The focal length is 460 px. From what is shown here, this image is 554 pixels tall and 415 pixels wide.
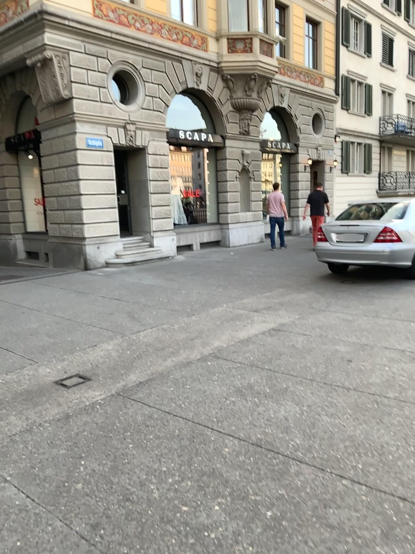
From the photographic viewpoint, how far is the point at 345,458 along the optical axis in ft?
8.54

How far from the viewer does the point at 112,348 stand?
4.94m

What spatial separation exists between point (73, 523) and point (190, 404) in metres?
1.36

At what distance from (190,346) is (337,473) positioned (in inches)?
101

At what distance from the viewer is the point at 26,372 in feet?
14.2

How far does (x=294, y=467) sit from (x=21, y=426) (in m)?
1.91

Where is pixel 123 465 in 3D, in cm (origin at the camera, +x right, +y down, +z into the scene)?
(-49, 110, 267)

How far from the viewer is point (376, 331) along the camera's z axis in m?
4.98

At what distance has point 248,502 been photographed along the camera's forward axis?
228cm

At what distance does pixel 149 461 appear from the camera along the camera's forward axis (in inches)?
106

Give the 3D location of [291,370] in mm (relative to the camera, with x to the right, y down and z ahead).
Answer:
(727, 824, 4020)

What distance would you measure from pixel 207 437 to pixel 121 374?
146 centimetres

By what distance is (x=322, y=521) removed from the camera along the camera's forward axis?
6.95 feet

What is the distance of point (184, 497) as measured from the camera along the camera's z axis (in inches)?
91.9

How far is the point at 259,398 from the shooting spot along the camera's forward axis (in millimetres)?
3488

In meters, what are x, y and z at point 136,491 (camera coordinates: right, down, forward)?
(-0.38, 1.13, 2.41)
